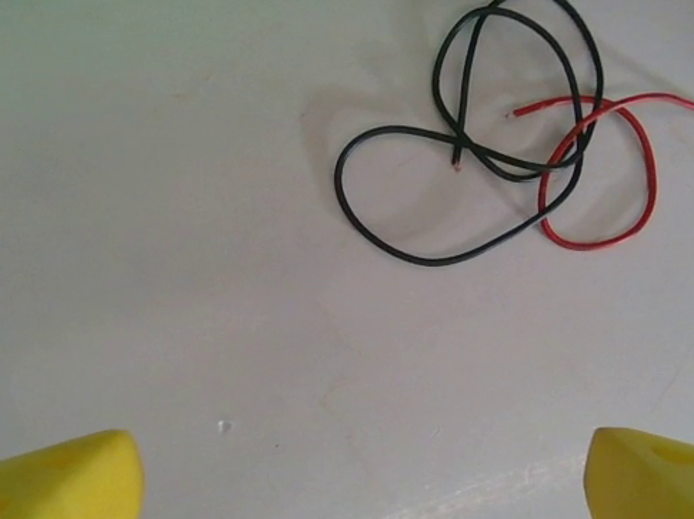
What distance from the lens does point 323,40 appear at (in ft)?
0.777

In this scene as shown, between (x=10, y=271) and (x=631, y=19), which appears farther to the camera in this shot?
(x=631, y=19)

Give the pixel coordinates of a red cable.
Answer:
(596, 245)

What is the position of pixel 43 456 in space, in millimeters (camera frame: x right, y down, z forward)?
(-44, 29, 82)

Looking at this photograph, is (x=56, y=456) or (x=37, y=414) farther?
(x=37, y=414)

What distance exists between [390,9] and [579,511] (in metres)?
0.228

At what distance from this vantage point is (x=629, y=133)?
24.8 cm

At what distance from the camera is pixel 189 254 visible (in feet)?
0.742

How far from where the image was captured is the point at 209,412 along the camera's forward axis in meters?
0.223

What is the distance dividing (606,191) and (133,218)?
0.201 m

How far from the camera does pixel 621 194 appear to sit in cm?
24.5

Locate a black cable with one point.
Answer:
(440, 260)

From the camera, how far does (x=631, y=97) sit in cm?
23.7

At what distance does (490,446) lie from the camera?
233 mm

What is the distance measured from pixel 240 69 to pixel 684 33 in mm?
203

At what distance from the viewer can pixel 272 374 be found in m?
0.226

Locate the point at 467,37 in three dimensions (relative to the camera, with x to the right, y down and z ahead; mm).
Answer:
(53, -97, 243)

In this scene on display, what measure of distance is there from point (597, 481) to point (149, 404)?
178 mm

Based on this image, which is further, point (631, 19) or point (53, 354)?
point (631, 19)
